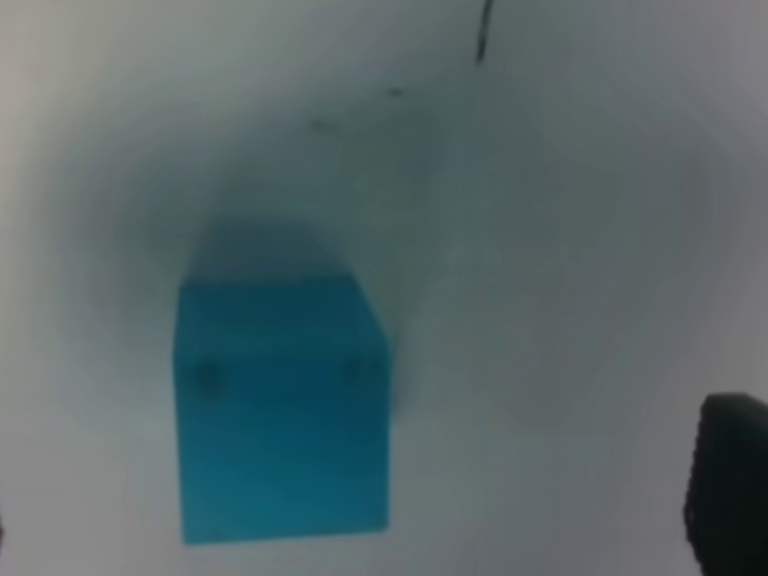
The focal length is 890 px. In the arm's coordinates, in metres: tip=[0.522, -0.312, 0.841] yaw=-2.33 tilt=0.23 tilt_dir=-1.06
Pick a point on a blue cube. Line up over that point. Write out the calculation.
Blue cube: pixel (281, 363)
Spot straight below the gripper: (294, 355)
Gap right in the image ≈ -0.003 m
Gap up in the image ≈ -0.001 m
Image right, in the arm's axes = (cos(yaw), sin(yaw)) = (cos(-2.33), sin(-2.33)) = (-0.688, -0.725)
Image up, in the arm's axes = (-sin(yaw), cos(yaw)) = (0.725, -0.688)
Move = gap right · image right + gap up · image up = -0.003 · (-0.688, -0.725) + (-0.001) · (0.725, -0.688) = (0.001, 0.003) m
New position = tip + move = (0.522, -0.312) + (0.001, 0.003) = (0.523, -0.309) m
Length of the move = √(0.001² + 0.003²) = 0.003 m
Lined up before the move (within 0.02 m)? 0.003 < 0.02, so yes
